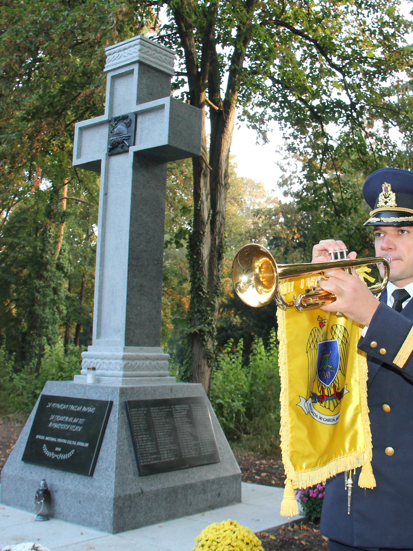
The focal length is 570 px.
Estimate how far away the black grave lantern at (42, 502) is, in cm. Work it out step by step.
Edge pixels: (42, 479), (42, 521)
Physical span: about 35.7 cm
Span in the image = 521 - 479 = 42 px
Depth = focal length * physical span / span in the image = 570 * 35.7 / 42 = 484.5 cm
